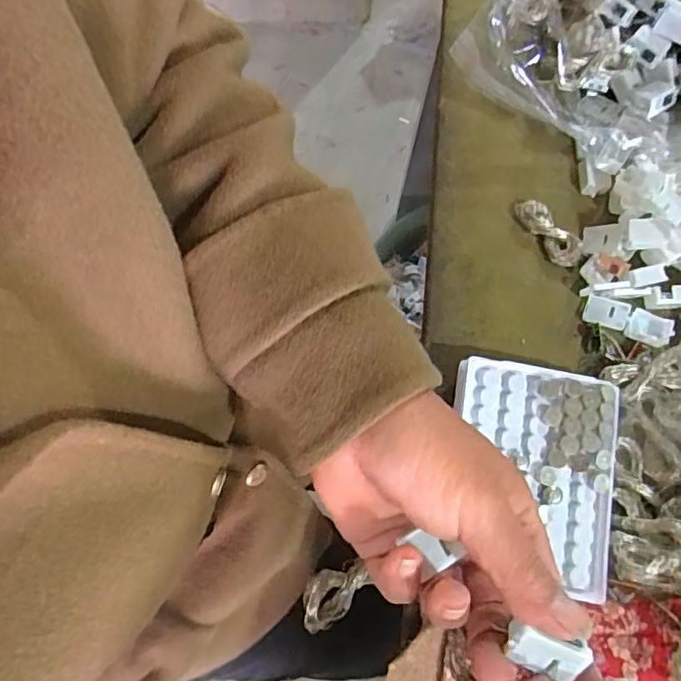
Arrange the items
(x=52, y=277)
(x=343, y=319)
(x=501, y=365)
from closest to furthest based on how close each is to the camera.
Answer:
(x=52, y=277) < (x=343, y=319) < (x=501, y=365)

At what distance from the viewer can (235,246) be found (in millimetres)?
234

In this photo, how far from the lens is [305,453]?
0.225m

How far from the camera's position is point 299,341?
0.749 feet

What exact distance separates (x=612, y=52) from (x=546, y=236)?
0.135 metres

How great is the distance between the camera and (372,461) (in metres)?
0.217

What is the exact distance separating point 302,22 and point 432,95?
0.718 m

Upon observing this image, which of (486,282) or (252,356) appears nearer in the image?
(252,356)

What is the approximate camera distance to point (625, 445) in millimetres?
361

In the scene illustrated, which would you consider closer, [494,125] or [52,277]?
[52,277]

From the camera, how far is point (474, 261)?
0.391 m

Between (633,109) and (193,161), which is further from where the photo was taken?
(633,109)

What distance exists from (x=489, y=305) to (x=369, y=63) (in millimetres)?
1071

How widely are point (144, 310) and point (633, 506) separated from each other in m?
0.307

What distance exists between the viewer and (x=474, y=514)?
205mm

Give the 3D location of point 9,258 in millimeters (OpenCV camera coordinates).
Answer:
(-104, -26, 178)

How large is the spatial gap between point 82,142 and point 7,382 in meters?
0.076

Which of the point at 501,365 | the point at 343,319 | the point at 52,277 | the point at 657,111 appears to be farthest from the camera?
the point at 657,111

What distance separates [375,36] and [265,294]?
1.183 metres

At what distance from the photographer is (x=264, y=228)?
23.7cm

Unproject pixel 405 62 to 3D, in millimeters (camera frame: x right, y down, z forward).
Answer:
(140, -605, 1229)

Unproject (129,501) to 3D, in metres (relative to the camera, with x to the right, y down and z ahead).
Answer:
(-0.082, 0.063, 0.220)

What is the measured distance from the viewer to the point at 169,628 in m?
0.352
